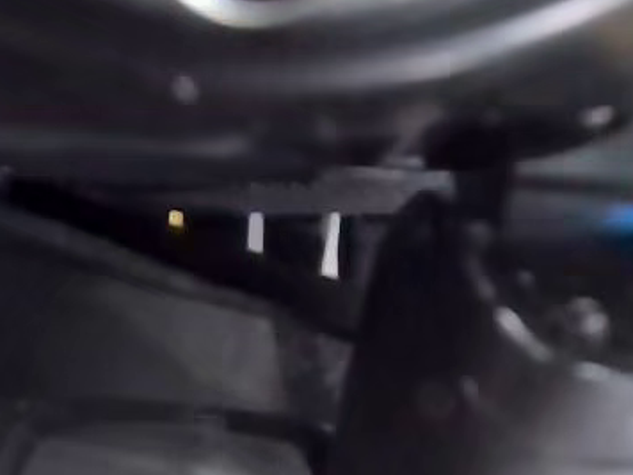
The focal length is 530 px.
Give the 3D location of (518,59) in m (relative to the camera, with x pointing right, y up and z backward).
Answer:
(0.016, 0.014, -0.050)

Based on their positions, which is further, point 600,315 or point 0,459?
point 0,459

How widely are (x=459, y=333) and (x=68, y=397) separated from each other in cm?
7.0

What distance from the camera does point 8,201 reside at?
0.277ft

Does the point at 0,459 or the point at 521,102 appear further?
the point at 0,459

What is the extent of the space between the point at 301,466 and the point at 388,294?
48 mm

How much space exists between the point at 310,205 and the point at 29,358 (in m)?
0.06

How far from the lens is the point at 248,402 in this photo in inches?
3.57

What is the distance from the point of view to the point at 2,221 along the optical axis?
0.08m

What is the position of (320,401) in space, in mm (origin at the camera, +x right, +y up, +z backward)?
(1, -29, -92)

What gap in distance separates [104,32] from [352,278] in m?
0.07

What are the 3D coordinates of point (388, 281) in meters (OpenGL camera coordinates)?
(0.008, -0.005, -0.064)

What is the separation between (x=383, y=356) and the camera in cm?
6.3

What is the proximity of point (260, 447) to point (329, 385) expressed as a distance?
0.02 metres

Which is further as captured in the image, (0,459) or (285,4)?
(0,459)

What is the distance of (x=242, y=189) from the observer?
0.08 metres

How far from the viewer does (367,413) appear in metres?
0.07

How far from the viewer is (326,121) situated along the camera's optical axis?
2.03 inches

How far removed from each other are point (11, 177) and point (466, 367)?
0.252 feet

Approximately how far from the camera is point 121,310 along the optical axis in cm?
8.8

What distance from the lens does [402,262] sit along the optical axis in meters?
0.06
